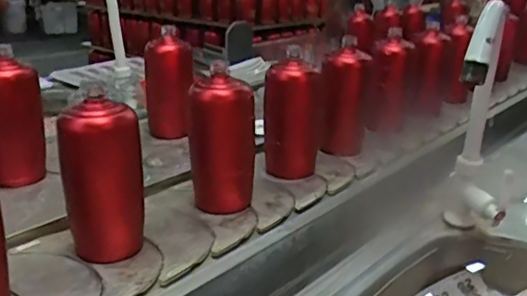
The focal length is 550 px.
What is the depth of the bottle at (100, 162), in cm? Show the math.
Edges: (93, 82), (109, 263)
True size ~ 19.5 cm
Size in pixels = sqrt((109 - 93)**2 + (263 - 82)**2) = 182 px
Distance from the camera = focal length * true size / size in pixels = 550 * 19.5 / 182 = 58.9 cm
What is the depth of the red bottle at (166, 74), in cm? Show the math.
Edges: (167, 24), (171, 139)
True size ~ 20.0 cm
Size in pixels = sqrt((171 - 167)**2 + (139 - 24)**2) = 115 px
Distance from the camera = focal length * true size / size in pixels = 550 * 20.0 / 115 = 95.7 cm
